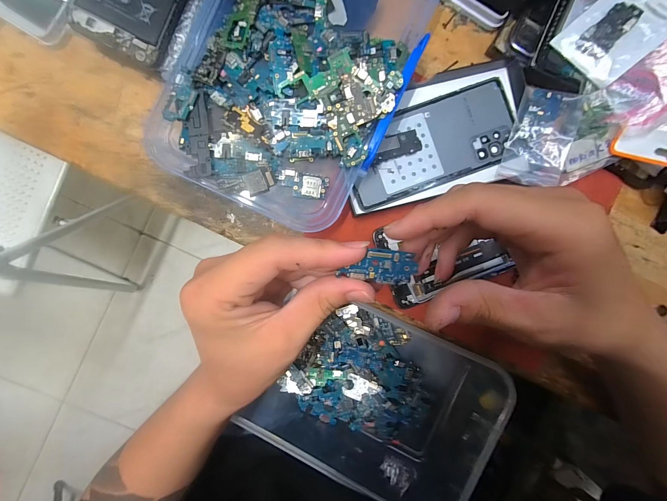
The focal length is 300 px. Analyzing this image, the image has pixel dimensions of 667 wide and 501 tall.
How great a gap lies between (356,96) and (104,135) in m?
0.22

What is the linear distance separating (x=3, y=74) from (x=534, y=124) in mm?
456

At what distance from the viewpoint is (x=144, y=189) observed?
0.26 metres

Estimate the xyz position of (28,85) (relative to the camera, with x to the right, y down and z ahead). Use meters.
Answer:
(-0.261, -0.141, 0.254)

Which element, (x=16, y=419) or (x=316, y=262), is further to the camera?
(x=16, y=419)

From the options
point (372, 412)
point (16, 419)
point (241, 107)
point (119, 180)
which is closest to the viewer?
point (241, 107)

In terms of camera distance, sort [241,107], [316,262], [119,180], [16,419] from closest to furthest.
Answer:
[316,262] → [241,107] → [119,180] → [16,419]

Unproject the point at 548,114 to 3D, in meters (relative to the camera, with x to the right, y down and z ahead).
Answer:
(0.184, -0.116, 0.253)

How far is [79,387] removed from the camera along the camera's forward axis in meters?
0.96

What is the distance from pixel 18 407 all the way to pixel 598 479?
1535 millimetres

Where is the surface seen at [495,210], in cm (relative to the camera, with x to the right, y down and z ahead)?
(7.8, -1.9, 14.1)

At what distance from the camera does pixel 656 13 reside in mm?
222

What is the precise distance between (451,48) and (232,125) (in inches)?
8.40

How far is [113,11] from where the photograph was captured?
229mm

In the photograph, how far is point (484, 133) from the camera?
272 millimetres

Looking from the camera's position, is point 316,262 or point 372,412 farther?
point 372,412

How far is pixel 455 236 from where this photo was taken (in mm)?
201

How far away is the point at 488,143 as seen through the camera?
27.2 centimetres

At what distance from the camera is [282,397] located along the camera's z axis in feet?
1.27

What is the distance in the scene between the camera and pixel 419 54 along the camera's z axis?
23.4cm

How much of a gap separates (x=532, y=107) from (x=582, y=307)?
199 mm

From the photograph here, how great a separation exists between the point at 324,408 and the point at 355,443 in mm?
55

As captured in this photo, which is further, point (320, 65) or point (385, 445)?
point (385, 445)
